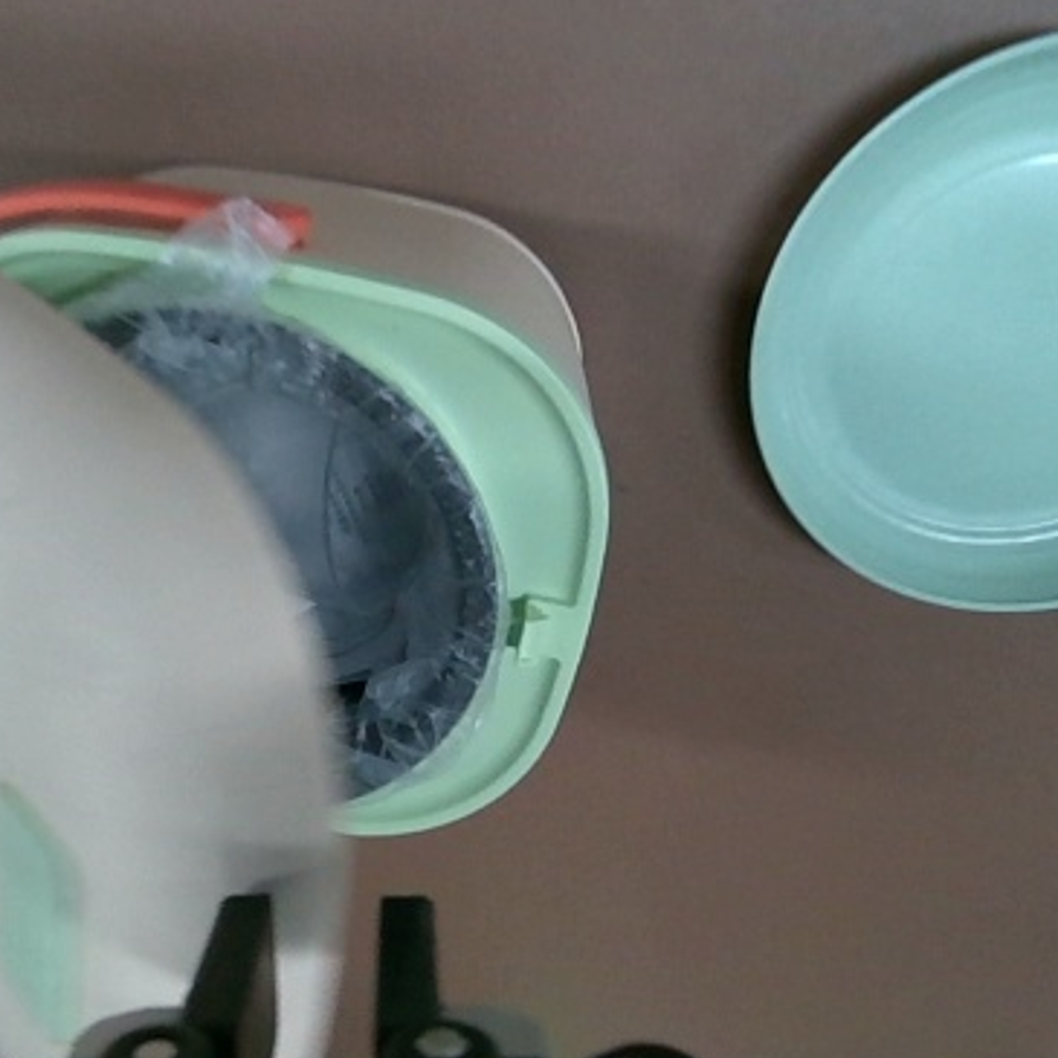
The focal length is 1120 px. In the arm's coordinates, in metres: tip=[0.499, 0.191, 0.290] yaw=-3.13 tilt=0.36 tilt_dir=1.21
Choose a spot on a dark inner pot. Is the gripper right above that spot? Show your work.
Dark inner pot: pixel (349, 557)
Spot straight below the gripper: (350, 864)
Offset right in the image: about -0.020 m
Offset up in the image: about -0.005 m (measured parallel to the ground, though from here the point appears above the landing spot)
Image right, in the arm's axes = (cos(yaw), sin(yaw)) = (cos(-3.13), sin(-3.13)) = (-1.000, -0.012)
Image up, in the arm's axes = (-sin(yaw), cos(yaw)) = (0.012, -1.000)
Move = offset right * image right + offset up * image up = -0.020 * (-1.000, -0.012) + (-0.005) * (0.012, -1.000) = (0.020, 0.005) m
Target = tip + move = (0.499, 0.191) + (0.020, 0.005) = (0.519, 0.196) m
Distance to move = sqrt(0.020^2 + 0.005^2) = 0.021 m
Lined up (within 0.02 m)? 0.021 >= 0.02, so no
